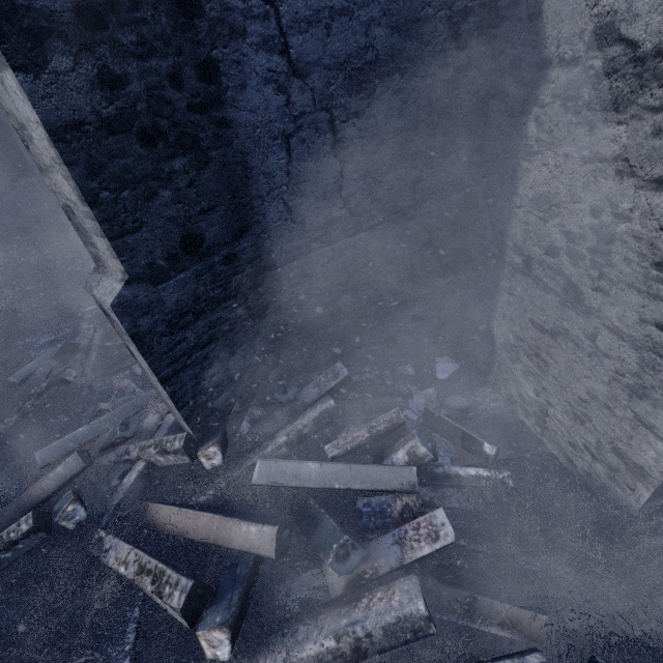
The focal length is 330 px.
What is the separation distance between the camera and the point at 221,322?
3.20 m

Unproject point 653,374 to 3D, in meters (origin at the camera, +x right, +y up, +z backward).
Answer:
(2.19, -0.29, -2.26)

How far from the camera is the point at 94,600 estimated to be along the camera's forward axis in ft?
8.61

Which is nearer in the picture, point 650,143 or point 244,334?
point 650,143

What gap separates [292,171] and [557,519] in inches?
146

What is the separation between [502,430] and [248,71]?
4201mm

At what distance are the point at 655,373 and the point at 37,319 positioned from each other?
9242mm

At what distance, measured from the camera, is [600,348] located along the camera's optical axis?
102 inches

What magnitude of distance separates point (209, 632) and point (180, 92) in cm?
366

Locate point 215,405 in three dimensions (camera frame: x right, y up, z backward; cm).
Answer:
(-120, -77, -345)

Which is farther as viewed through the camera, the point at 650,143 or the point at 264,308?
the point at 264,308

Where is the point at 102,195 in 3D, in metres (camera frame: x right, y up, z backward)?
(-1.52, 0.90, -2.20)

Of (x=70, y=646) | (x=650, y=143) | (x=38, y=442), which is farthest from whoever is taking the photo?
(x=38, y=442)

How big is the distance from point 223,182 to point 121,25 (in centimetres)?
108

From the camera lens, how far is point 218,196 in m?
2.86

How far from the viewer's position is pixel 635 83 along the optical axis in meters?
1.93

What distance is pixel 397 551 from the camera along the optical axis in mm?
2432

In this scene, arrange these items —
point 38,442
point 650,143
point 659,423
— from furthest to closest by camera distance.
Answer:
1. point 38,442
2. point 659,423
3. point 650,143

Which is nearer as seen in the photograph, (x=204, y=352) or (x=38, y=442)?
(x=204, y=352)

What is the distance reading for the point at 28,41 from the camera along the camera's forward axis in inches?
69.5

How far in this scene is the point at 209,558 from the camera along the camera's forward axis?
2.79 meters

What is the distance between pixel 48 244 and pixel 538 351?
598 inches

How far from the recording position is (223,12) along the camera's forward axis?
233 centimetres
